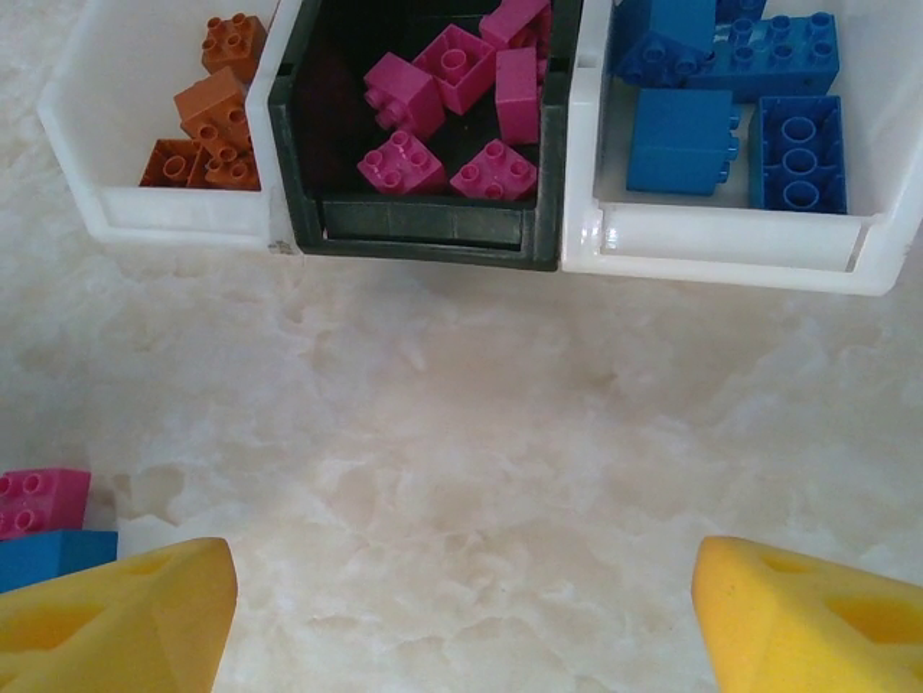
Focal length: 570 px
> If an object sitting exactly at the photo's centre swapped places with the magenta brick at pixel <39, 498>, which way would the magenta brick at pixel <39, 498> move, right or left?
right
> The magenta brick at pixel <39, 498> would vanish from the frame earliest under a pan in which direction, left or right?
right
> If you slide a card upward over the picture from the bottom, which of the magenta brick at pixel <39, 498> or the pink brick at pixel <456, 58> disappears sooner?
the magenta brick
